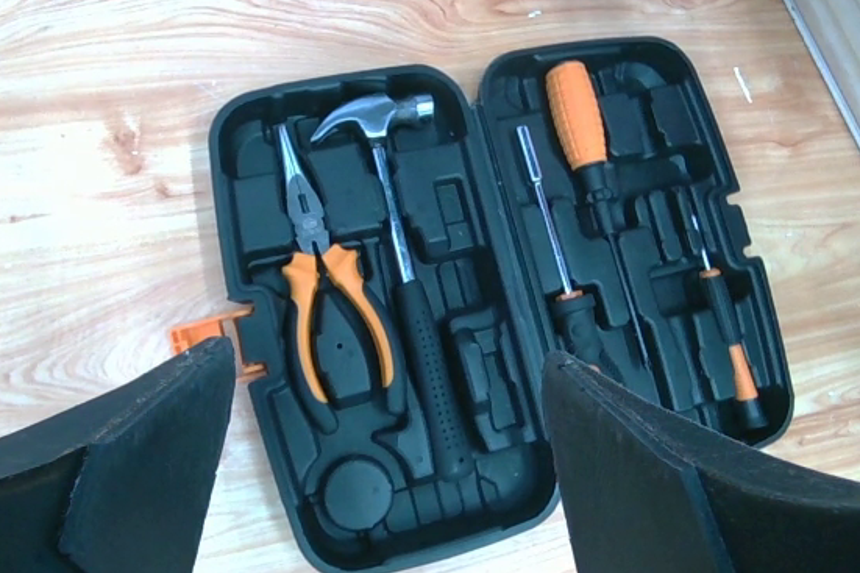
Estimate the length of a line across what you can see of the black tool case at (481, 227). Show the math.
Actual size ≈ 24.0 cm
Edges: (443, 73), (552, 509)
Apparent size = √((552 − 443)² + (509 − 73)²) = 449 px
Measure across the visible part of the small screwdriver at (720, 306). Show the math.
Actual size ≈ 13.0 cm
Edges: (693, 212), (756, 428)
Apparent size = √((756 − 693)² + (428 − 212)²) = 225 px
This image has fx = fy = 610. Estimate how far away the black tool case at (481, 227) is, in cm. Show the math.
Depth = focal length × actual size ÷ apparent size = 610 × 24.0 ÷ 449 = 32.6 cm
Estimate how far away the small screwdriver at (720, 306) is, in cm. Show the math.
Depth = focal length × actual size ÷ apparent size = 610 × 13.0 ÷ 225 = 35.2 cm
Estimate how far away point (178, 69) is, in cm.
34.2
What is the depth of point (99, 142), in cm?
32.8
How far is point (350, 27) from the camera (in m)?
0.37
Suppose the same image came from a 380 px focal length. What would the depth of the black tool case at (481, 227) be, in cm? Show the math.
Depth = focal length × actual size ÷ apparent size = 380 × 24.0 ÷ 449 = 20.3 cm
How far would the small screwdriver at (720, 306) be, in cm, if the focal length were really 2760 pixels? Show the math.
Depth = focal length × actual size ÷ apparent size = 2760 × 13.0 ÷ 225 = 159.5 cm
